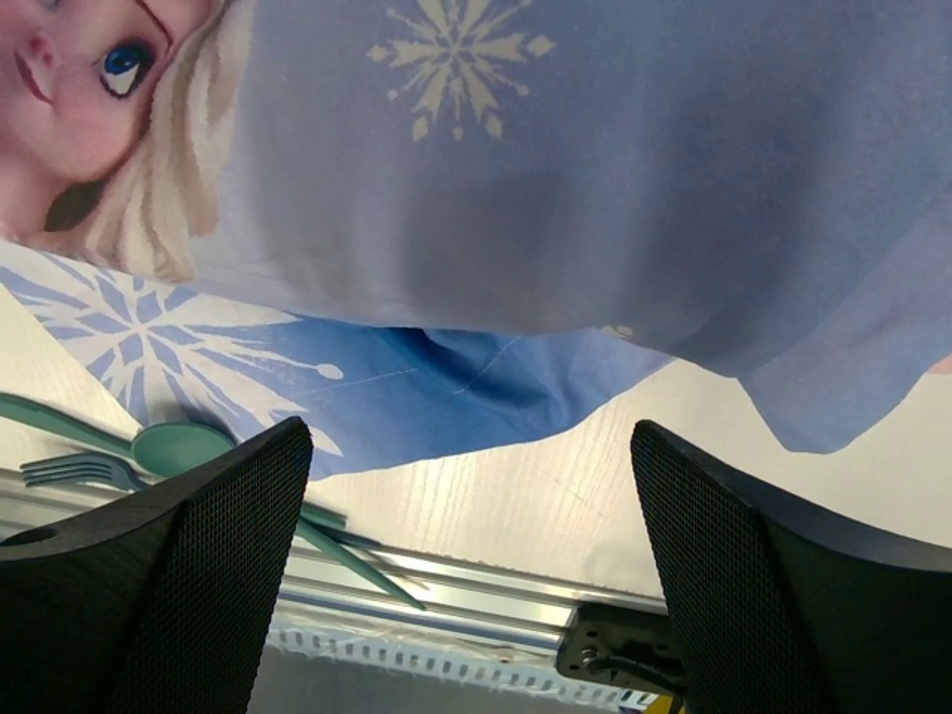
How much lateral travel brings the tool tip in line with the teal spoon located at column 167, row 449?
0.140 meters to the left to line up with the teal spoon located at column 167, row 449.
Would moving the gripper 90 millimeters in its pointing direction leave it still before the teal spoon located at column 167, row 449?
no
